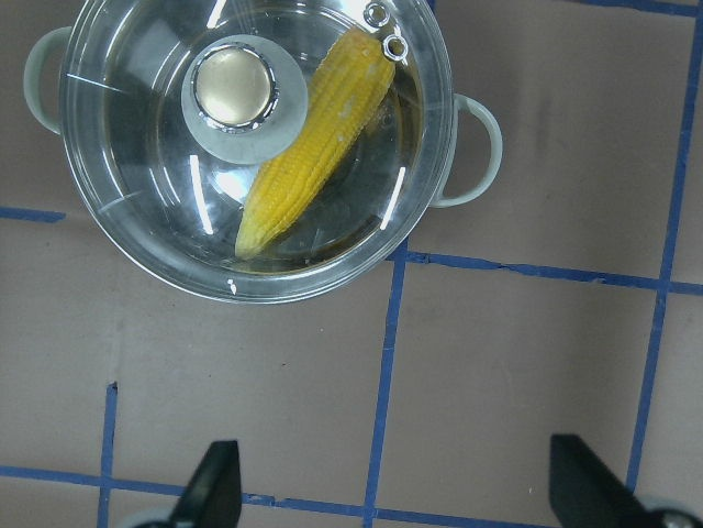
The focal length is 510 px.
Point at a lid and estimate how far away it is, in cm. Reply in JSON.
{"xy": [257, 143], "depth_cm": 27.7}
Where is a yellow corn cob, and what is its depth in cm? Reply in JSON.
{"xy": [349, 83], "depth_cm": 35.1}
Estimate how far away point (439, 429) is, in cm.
46.7
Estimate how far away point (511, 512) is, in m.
0.47
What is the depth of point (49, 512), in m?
0.47
